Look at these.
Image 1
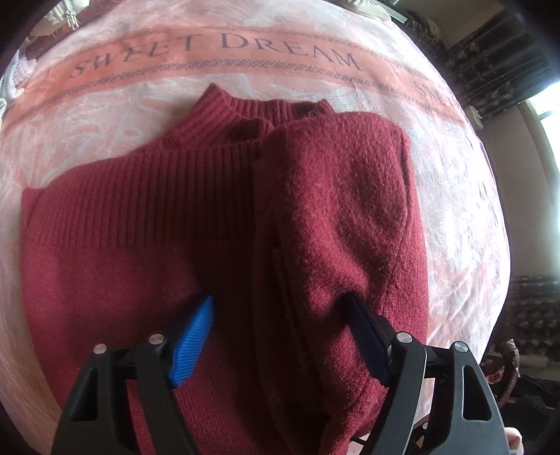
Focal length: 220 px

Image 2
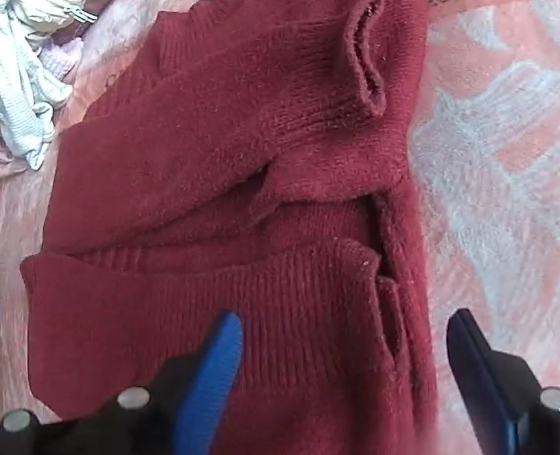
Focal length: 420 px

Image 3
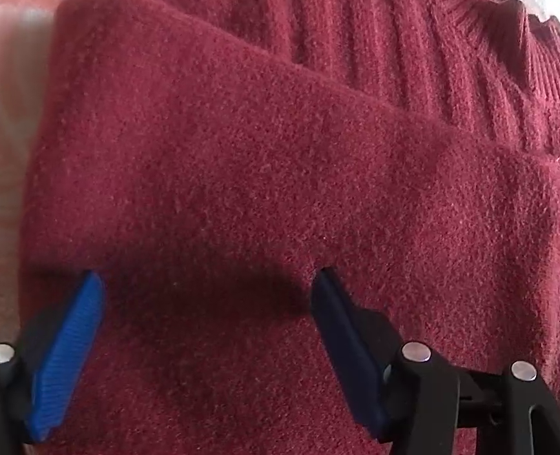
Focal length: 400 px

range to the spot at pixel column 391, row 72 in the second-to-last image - 20.5cm
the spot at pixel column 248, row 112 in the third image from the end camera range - 15.8cm
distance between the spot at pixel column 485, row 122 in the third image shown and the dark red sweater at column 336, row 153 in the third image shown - 9.5cm
